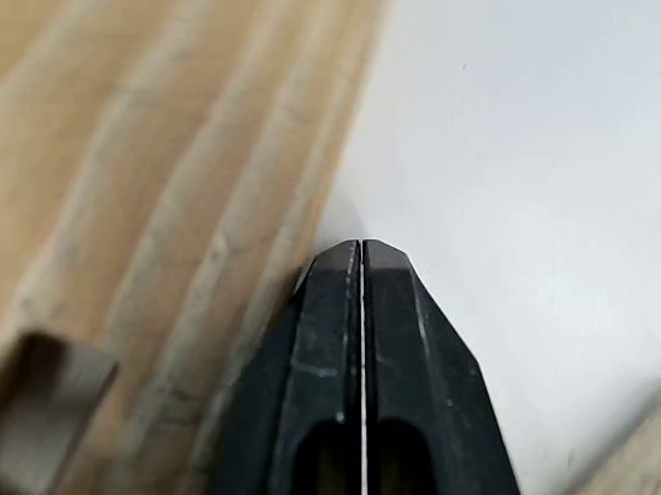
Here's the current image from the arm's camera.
In this image, the depth of the surface at x=344, y=297 is roughly 0.070m.
The real-world distance between the surface at x=271, y=285 and the surface at x=312, y=45 is approximately 0.059m.
Along the optical axis, the surface at x=398, y=130 is offset behind the surface at x=157, y=31 by 0.023m.
The z-distance from the camera to the surface at x=271, y=285 is 0.084m.
The camera sees the surface at x=279, y=89 at a depth of 0.089m.
The surface at x=195, y=104 sits 0.081m from the camera.
